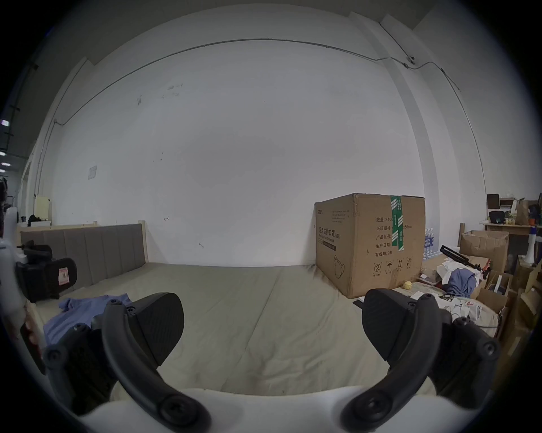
[INFO] the surface at 172,220 z-depth (feet): 4.0
[INFO] Distance (the surface at 205,102, the surface at 223,270) (feet): 5.1
[INFO] true distance the surface at 374,134 to the surface at 172,220 (feet): 7.0
[INFO] depth to the surface at 136,229 (feet): 3.5
[INFO] distance from camera to the surface at 223,270 (feet): 3.6
